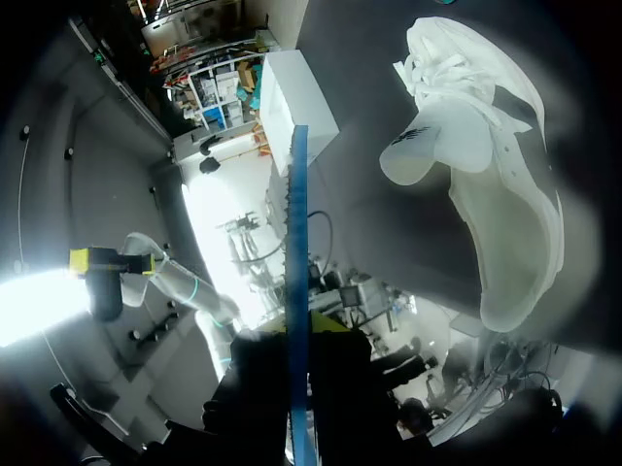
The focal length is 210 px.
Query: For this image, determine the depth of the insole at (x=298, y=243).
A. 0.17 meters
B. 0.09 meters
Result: B
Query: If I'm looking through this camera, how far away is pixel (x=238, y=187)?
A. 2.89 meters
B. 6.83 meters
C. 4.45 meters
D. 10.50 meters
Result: C
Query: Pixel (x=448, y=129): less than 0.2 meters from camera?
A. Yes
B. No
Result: A
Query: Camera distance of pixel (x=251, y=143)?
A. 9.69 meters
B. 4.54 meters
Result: B
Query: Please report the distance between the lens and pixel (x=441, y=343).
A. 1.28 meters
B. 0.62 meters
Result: A
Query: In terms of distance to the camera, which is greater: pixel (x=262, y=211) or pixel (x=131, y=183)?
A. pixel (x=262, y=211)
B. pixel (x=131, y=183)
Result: A
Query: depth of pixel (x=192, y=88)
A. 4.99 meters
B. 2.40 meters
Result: B
